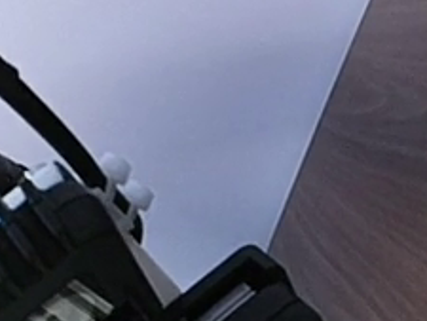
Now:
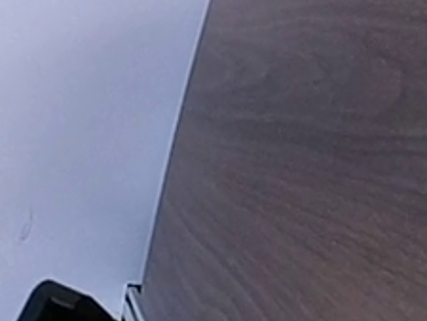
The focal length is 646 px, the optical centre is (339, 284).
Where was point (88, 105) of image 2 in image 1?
[223, 108]
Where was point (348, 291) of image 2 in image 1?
out of view
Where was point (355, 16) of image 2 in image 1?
out of view
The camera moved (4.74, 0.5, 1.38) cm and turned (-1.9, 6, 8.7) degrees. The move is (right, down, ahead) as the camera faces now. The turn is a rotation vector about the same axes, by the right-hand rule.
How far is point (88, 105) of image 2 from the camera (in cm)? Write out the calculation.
Same point in image 1: (223, 108)
Lens distortion: too large to triangulate
Depth ≈ 66.3 cm
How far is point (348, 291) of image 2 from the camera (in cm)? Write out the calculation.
Same point in image 1: out of view, so can't triangulate
Depth ≈ 30.7 cm
